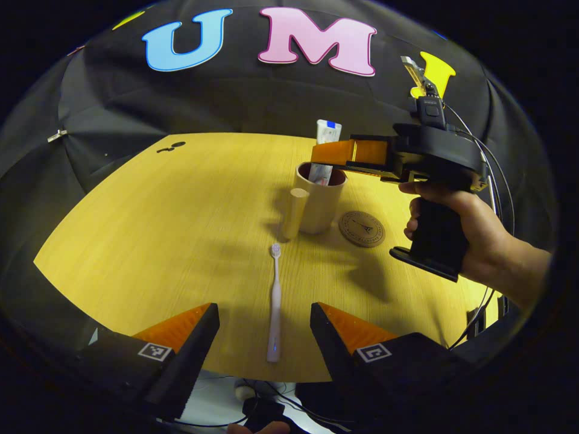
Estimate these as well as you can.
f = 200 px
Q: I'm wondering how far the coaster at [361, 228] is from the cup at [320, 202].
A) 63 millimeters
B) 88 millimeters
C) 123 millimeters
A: C) 123 millimeters
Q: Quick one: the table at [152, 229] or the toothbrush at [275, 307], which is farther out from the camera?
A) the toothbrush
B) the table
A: B) the table
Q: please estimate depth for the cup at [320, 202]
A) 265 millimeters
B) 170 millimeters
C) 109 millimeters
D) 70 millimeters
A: A) 265 millimeters
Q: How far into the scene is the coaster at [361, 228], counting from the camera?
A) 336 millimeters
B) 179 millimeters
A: A) 336 millimeters
